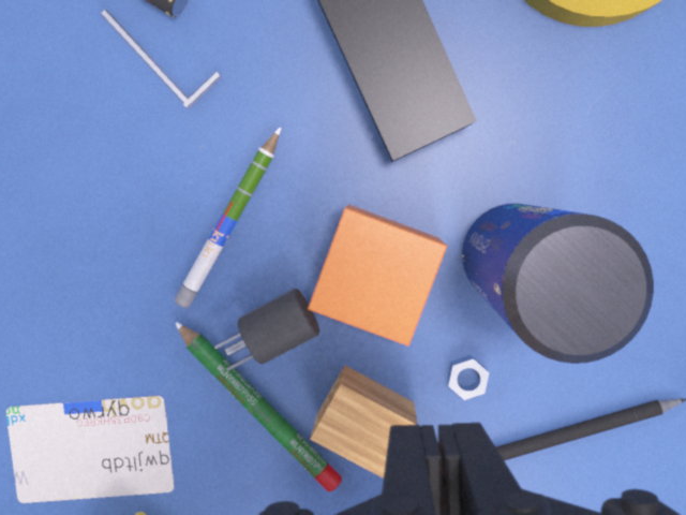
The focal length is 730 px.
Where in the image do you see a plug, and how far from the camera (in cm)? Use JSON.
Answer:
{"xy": [273, 328], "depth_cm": 36.7}

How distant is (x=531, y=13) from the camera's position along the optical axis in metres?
0.370

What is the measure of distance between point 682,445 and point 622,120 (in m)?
0.177

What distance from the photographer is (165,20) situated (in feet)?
1.246

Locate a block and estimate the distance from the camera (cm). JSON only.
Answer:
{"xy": [377, 275], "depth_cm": 33.7}

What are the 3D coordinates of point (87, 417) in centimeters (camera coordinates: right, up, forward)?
(-13.8, -8.7, 40.3)

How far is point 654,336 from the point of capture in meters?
0.384

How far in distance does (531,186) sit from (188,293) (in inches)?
7.36

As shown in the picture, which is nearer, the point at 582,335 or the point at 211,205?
the point at 582,335

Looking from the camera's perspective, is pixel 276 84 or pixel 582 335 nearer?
pixel 582 335

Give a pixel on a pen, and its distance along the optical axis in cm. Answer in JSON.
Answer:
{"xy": [227, 221], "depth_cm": 38.0}

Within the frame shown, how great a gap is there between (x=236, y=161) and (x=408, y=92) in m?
0.101

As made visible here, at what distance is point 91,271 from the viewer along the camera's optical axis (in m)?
0.395

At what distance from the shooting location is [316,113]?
381mm

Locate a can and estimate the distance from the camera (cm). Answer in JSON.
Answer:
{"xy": [561, 279], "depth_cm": 25.0}

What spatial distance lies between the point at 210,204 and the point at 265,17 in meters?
0.100

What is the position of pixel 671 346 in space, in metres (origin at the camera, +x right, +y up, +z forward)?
(0.175, -0.047, 0.384)

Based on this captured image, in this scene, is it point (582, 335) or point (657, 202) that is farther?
point (657, 202)

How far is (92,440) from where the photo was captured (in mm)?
404

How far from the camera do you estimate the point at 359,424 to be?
0.357 m

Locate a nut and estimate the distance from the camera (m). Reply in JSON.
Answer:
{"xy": [474, 387], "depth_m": 0.384}

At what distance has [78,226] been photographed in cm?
39.3
